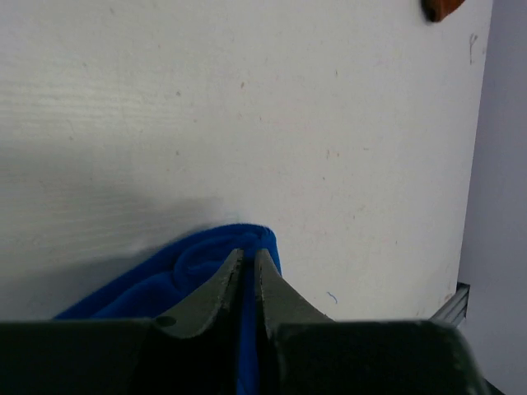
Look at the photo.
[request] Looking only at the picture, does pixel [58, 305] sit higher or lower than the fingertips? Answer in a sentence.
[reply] Pixel [58, 305] is lower in the picture.
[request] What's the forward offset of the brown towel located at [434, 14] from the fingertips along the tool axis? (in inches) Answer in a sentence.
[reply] The brown towel located at [434, 14] lies ahead of the gripper tips, along the gripper axis, by 13.2in.
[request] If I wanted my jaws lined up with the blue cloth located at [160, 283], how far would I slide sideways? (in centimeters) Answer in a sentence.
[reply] The left/right displacement of the blue cloth located at [160, 283] relative to the tool tip is 4.5cm left.
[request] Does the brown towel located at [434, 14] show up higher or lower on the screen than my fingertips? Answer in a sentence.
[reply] In the image, the brown towel located at [434, 14] appears higher than the fingertips.
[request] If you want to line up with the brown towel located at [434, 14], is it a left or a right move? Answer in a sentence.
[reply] Aligning the TCP with the brown towel located at [434, 14] requires a shift to the right.
